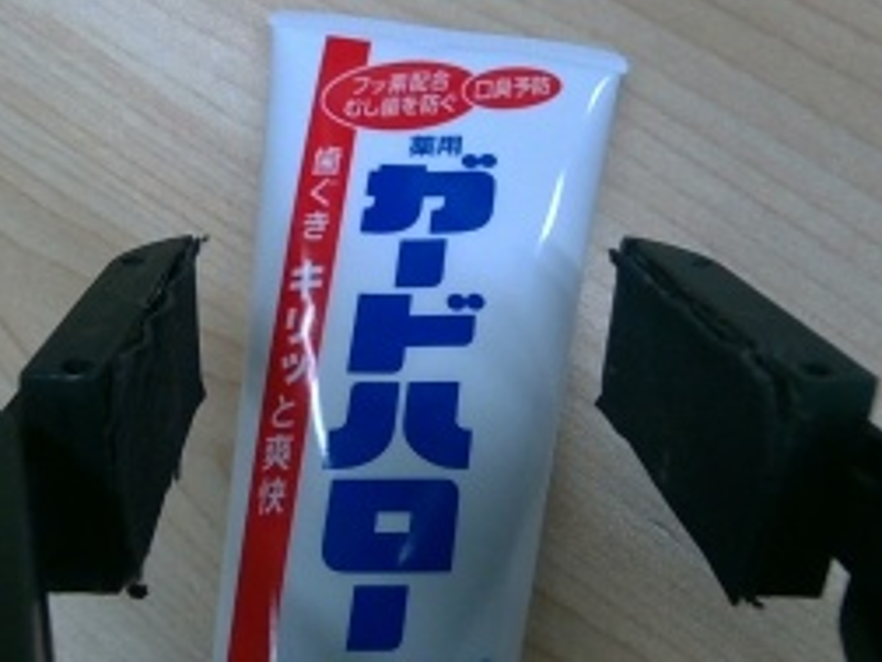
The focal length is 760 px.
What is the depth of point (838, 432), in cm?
6.7
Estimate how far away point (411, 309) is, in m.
0.110
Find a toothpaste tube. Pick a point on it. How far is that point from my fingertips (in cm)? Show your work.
Where the fingertips would meet: at (398, 285), depth ≈ 11.2 cm
Toothpaste tube: at (435, 127), depth ≈ 12.1 cm
Ahead = object depth − fingertip depth = 12.1 − 11.2 = 0.9 cm
Right of the fingertips ≈ 0.7 cm
Down from the fingertips ≈ -2.5 cm
Total distance = √(ahead² + right² + down²) = √(0.9² + 0.7² + (-2.5)²) = 2.7 cm
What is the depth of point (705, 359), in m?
0.078
